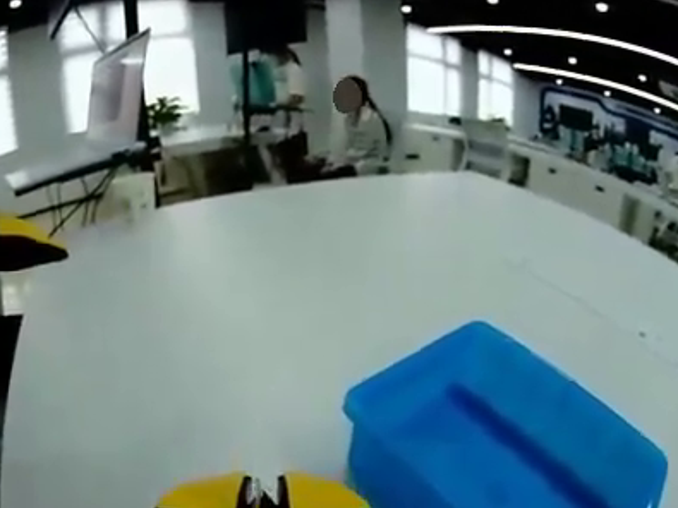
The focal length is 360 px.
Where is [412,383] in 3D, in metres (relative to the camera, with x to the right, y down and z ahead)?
(0.044, 0.071, 0.193)

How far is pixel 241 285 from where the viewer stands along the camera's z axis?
1.157 feet

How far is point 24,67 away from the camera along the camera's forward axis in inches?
99.21

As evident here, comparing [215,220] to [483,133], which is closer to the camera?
[215,220]

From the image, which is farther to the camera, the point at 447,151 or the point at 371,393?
the point at 447,151

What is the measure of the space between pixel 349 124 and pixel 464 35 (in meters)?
4.547

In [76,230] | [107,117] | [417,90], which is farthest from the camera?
[417,90]

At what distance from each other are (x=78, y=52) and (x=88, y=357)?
14.510 feet

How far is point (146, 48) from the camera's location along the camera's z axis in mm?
522

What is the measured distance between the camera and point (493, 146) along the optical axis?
2.648 meters

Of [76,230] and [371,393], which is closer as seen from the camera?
[371,393]

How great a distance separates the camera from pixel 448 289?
37.2 centimetres

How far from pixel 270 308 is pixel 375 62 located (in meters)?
4.167

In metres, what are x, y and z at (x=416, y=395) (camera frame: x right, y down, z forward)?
(0.048, 0.081, 0.200)

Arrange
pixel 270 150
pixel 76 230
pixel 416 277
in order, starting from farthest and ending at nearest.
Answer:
pixel 270 150 → pixel 76 230 → pixel 416 277

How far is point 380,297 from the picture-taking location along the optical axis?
1.140 feet

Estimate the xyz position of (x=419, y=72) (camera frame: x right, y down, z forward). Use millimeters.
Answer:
(1319, -2702, 4903)

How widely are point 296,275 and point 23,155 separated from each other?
172.13 inches

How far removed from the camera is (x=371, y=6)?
3.475m

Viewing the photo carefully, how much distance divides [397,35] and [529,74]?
2914 mm

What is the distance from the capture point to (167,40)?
3.440 m

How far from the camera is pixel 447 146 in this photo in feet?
9.788

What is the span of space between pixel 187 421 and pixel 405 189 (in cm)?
66.6
